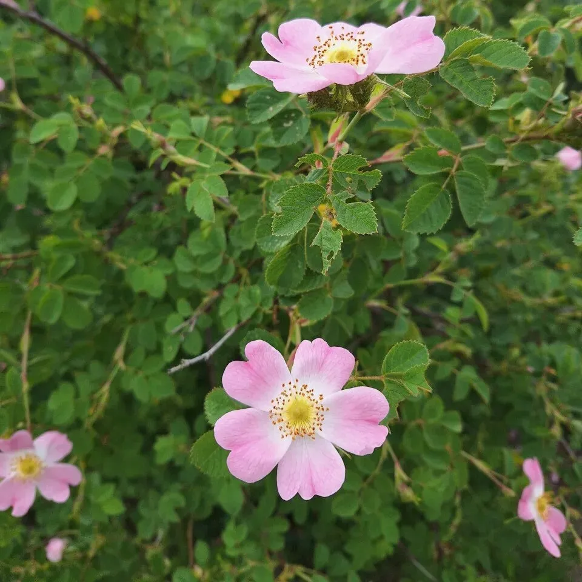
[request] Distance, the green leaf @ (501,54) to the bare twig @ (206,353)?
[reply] Roughly 10.2 cm.
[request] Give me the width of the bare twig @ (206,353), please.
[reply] It's about 0.2 cm across.
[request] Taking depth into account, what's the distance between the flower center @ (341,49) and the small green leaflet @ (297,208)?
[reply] ~4.5 cm
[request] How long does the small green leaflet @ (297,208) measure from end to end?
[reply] About 1.5 cm, I think.
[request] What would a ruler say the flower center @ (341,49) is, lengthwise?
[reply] It measures roughly 1.7 cm.
